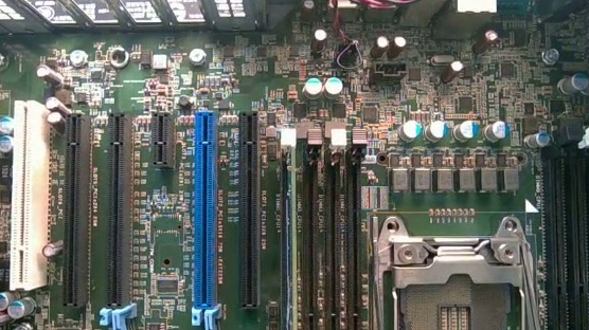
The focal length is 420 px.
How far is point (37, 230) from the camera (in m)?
0.192
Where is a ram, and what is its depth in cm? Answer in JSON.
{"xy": [290, 243], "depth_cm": 19.4}
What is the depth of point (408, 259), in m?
0.192
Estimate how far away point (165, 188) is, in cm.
20.1
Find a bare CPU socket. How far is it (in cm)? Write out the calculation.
Position in the image: (457, 318)
Opposite edges: (375, 312), (522, 312)
Span in the image = 522 - 375 = 147 px
Real span: about 6.9 cm
Depth = focal length * real span / span in the image = 420 * 6.9 / 147 = 19.7 cm
